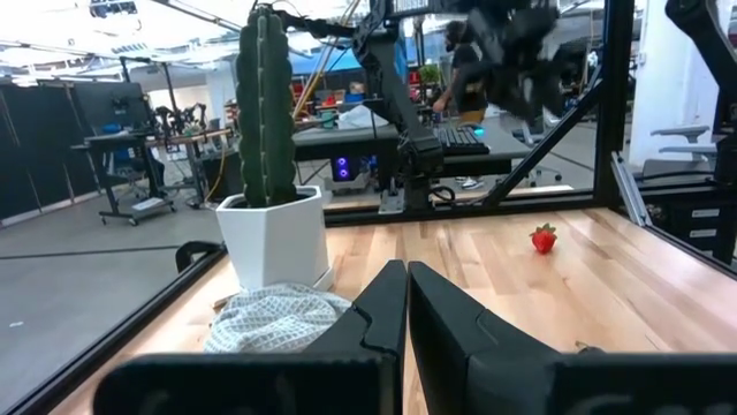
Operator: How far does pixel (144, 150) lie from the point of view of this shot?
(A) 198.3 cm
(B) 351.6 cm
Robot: B
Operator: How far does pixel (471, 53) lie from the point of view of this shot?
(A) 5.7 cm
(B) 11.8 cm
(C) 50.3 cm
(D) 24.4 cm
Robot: C
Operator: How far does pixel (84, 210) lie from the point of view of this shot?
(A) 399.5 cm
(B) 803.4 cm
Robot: A
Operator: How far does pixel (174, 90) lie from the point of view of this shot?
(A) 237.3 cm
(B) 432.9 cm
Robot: B
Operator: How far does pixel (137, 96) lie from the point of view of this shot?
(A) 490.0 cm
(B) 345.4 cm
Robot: B
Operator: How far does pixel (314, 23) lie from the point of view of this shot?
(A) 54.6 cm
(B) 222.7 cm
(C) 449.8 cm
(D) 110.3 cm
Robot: D
